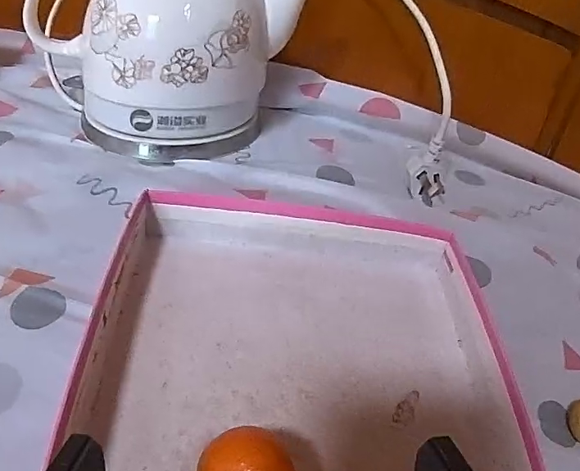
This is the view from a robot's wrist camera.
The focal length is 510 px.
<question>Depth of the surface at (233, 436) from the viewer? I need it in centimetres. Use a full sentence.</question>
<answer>The estimated depth of the surface at (233, 436) from the camera is 16.0 cm.</answer>
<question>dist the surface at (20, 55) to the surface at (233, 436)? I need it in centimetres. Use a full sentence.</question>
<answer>Going straight from the surface at (20, 55) to the surface at (233, 436) covers 52.7 cm.</answer>
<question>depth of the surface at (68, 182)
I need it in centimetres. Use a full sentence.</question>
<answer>The surface at (68, 182) lies at roughly 32.5 cm from the camera.</answer>
